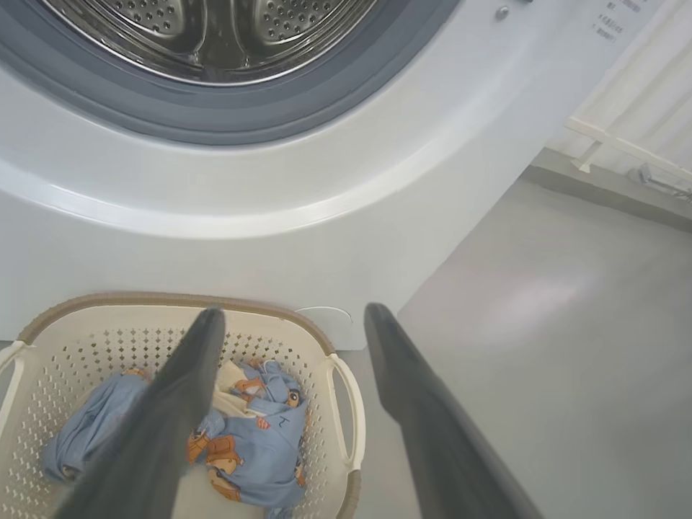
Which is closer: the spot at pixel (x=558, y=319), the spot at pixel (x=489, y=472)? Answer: The spot at pixel (x=489, y=472) sits closer.
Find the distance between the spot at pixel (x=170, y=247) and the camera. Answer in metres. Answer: Roughly 0.303 m.
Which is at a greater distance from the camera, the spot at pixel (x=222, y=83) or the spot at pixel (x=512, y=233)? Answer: The spot at pixel (x=512, y=233), it's more distant.
